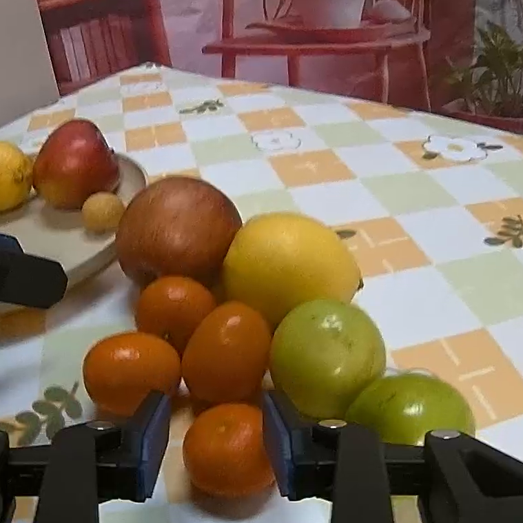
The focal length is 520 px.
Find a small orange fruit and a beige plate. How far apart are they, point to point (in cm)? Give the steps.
Small orange fruit: pixel (125, 366), depth ≈ 19.9 cm
Beige plate: pixel (48, 233), depth ≈ 33.7 cm
Difference in the image plane ≈ 10.0 cm
Depth difference = 33.7 - 19.9 = 13.8 cm
Distance = sqrt(difference in the image plane^2 + depth difference^2) = sqrt(10.0^2 + 13.8^2) = 17.0 cm
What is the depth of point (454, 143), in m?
0.40
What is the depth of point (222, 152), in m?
0.42
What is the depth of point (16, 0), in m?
1.01
